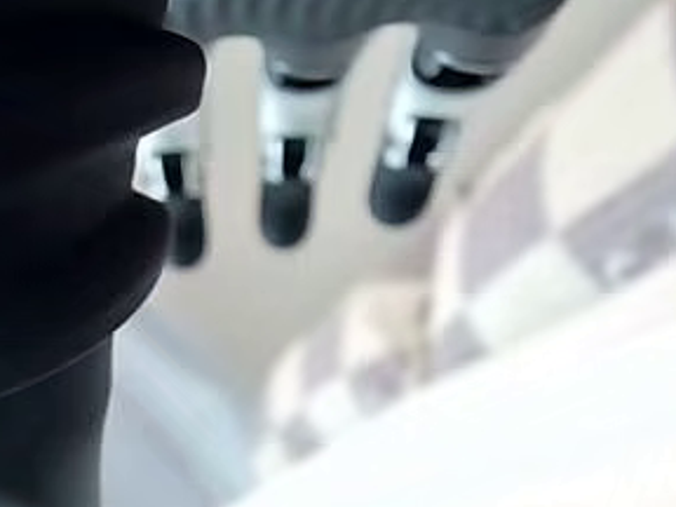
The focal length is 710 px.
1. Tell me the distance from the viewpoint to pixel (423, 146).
Depth: 15.6 centimeters.
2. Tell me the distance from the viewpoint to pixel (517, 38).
Depth: 11.2 centimeters.
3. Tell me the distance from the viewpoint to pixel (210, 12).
Depth: 9.6 centimeters.
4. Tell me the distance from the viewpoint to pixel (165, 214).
Depth: 6.9 centimeters.
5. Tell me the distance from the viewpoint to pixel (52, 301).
Depth: 5.6 centimeters.
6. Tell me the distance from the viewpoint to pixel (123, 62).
Depth: 5.4 centimeters.
